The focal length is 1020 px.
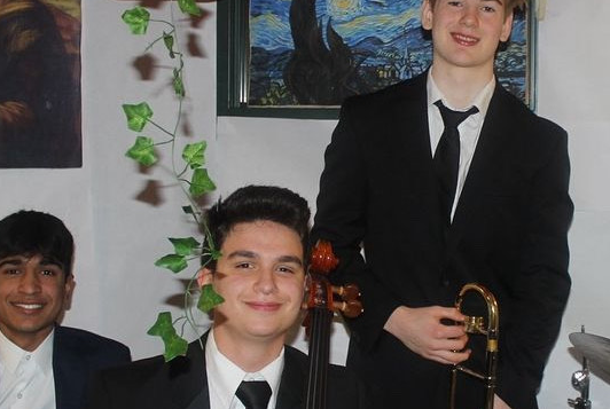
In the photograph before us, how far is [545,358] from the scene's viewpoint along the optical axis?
108 inches

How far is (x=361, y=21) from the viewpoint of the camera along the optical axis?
3183 mm

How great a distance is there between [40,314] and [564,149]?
160 cm

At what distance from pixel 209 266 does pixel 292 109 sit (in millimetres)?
958

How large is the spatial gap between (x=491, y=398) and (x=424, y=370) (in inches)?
12.5

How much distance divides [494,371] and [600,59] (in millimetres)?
1084

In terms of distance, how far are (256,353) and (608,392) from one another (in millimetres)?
1307

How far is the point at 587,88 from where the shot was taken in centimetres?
304

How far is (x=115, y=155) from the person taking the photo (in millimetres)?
3310

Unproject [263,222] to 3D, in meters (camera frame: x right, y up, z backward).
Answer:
(-0.09, -0.04, -2.39)

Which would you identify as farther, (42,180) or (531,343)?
(42,180)

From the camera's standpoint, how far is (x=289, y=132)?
327 centimetres

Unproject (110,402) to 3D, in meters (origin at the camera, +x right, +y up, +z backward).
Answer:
(-0.44, -0.45, -2.40)

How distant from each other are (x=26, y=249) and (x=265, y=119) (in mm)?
811

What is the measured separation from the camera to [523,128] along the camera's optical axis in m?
2.84

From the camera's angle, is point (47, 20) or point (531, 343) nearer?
point (531, 343)

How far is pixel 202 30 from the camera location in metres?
3.33

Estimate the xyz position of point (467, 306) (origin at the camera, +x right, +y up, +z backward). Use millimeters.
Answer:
(450, -284, -2809)

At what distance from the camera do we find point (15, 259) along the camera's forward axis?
10.1 ft

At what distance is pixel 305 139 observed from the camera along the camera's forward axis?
3.25 metres
